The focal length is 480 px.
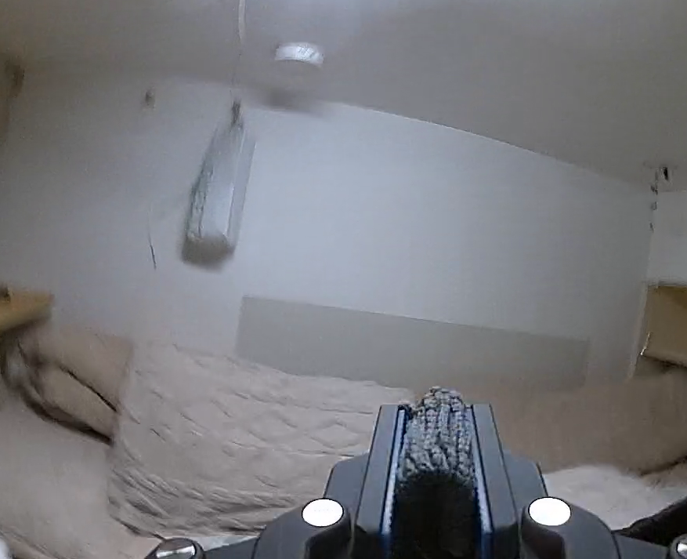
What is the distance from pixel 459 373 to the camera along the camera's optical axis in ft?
4.660

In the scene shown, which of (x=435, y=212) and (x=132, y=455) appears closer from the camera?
(x=132, y=455)

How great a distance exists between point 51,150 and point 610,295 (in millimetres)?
1899

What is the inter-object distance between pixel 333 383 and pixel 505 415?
50.4 centimetres

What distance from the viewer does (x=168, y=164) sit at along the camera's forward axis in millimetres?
1246

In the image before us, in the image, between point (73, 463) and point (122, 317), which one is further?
point (122, 317)

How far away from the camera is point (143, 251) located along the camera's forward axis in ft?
4.102

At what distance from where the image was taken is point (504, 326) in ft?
4.788

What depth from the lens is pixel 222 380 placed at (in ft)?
3.304

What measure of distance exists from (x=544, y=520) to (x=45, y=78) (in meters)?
1.574

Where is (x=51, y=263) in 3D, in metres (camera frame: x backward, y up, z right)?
(-1.197, 0.051, -0.847)

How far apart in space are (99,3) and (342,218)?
34.25 inches

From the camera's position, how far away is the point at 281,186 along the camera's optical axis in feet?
4.306

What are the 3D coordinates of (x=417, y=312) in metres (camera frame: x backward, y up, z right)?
(-1.405, -0.097, 0.216)

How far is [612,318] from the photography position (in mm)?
1546

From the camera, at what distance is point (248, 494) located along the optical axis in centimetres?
86.6

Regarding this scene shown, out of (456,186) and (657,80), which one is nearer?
(657,80)

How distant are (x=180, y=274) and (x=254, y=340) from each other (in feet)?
0.906

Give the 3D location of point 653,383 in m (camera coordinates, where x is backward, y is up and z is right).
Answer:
(-1.300, -0.340, 0.995)

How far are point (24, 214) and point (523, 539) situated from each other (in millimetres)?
1485

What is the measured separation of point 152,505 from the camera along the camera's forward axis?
803 millimetres
